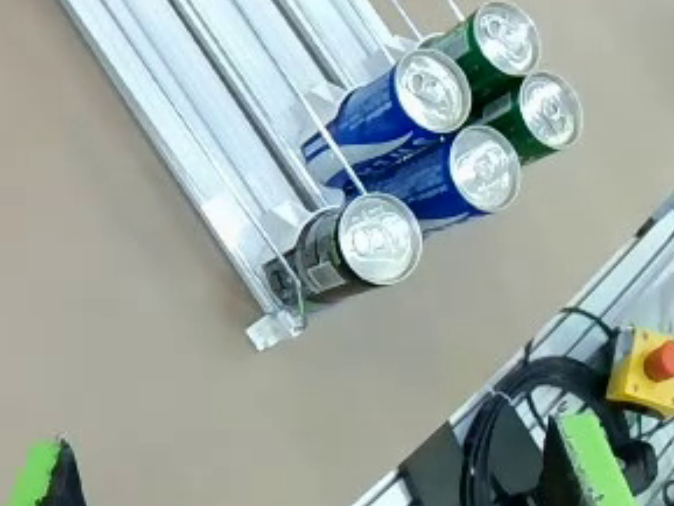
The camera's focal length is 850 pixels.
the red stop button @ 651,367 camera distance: 811 millimeters.
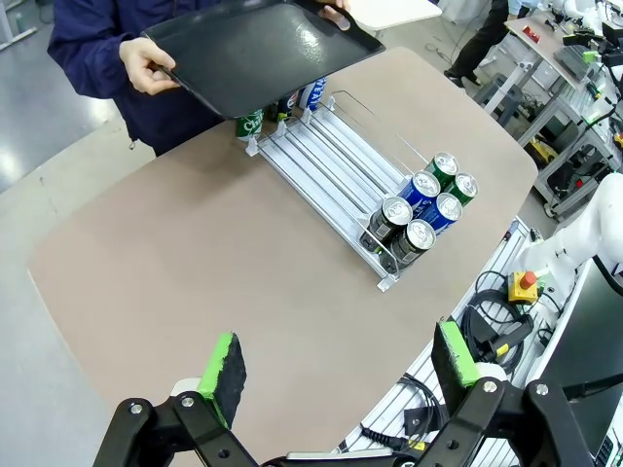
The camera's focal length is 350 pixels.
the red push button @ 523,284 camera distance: 788 millimeters.
